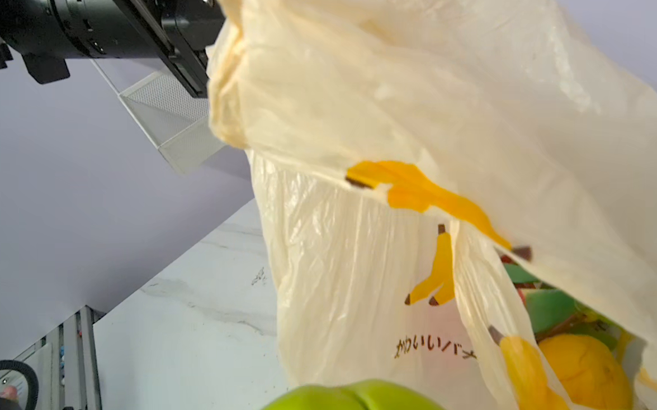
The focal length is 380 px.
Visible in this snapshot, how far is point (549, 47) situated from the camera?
172 millimetres

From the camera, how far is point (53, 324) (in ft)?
2.11

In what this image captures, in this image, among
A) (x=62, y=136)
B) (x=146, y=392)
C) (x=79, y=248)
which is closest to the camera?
(x=146, y=392)

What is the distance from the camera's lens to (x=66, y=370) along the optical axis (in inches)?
21.80

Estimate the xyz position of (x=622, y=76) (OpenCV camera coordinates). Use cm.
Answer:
(13.4, -5.5, 16.6)

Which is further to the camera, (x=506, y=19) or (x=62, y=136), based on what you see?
(x=62, y=136)

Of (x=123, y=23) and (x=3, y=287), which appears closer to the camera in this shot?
(x=123, y=23)

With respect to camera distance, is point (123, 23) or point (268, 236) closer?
point (268, 236)

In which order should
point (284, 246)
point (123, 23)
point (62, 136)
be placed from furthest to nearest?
point (62, 136), point (123, 23), point (284, 246)

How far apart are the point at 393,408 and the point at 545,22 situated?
0.18 m

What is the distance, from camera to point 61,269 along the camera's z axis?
62.1cm

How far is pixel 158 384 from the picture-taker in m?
0.46

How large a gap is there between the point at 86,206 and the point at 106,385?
0.26 m

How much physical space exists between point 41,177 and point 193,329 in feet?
0.99

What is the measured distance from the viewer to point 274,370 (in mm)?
408

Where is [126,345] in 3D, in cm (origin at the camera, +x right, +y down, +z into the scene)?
(-28.3, 18.7, 53.9)

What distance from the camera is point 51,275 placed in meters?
0.62

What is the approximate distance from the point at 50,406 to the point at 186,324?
204 mm

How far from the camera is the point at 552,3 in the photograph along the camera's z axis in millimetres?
177

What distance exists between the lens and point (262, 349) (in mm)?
436

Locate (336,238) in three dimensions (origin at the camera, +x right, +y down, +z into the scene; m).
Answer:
(0.004, 0.014, 0.169)

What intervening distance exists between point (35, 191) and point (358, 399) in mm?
648

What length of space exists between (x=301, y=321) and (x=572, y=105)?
0.500ft
